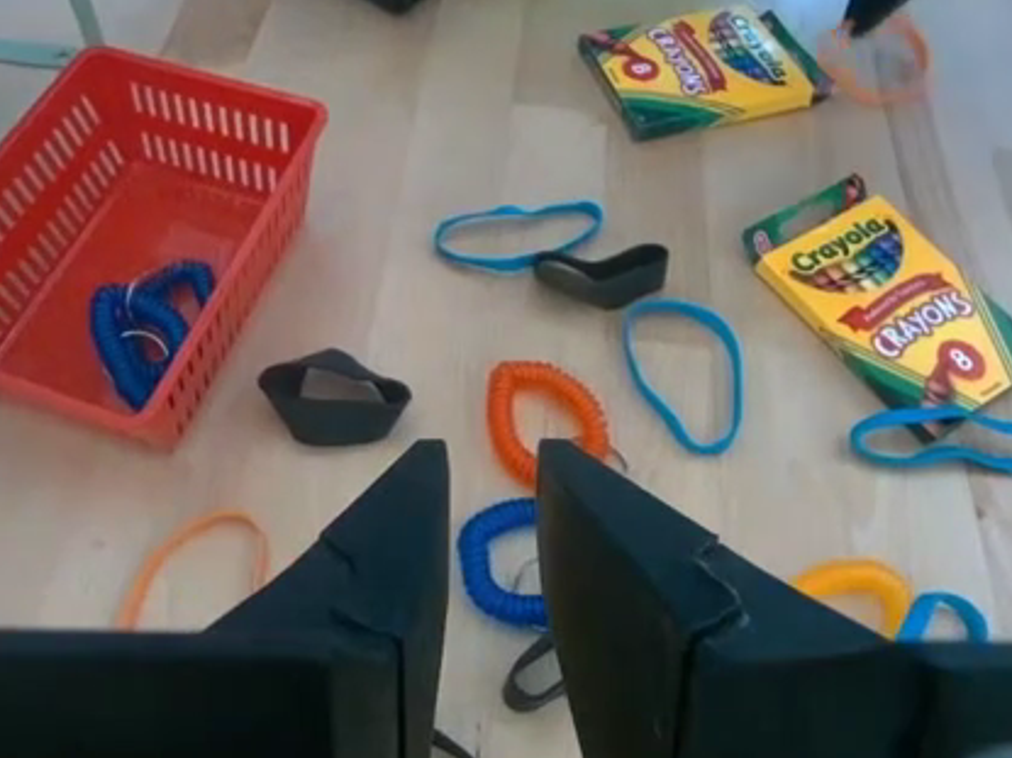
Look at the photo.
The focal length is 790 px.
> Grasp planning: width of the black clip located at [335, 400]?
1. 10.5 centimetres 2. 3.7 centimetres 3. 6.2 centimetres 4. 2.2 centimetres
2
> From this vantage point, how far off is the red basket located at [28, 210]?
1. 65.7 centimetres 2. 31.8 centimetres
2
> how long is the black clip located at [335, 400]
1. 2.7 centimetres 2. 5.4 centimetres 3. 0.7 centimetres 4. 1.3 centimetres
2
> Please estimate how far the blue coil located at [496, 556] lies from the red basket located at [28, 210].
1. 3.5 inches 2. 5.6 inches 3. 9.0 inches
3
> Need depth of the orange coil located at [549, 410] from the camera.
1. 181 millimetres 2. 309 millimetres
2
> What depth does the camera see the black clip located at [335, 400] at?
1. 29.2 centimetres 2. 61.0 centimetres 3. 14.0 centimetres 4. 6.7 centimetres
1
